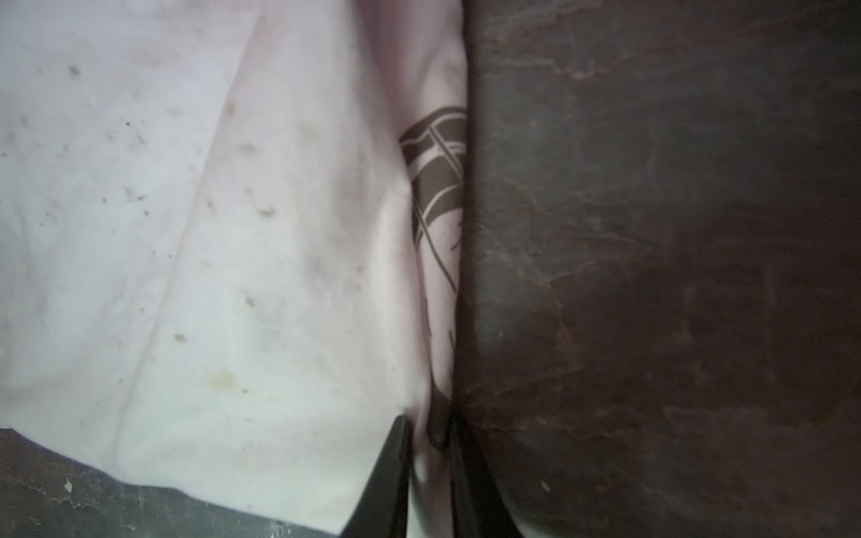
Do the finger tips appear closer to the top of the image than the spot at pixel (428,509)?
Yes.

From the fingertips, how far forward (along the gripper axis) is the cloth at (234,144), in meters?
The remaining forward travel before the fingers are even with the cloth at (234,144) is 0.031 m.

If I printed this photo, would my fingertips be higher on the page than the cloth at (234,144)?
No.

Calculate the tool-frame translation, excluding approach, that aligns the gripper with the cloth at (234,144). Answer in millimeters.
The in-plane displacement from the gripper axis to the cloth at (234,144) amounts to 54 mm left and 77 mm up.

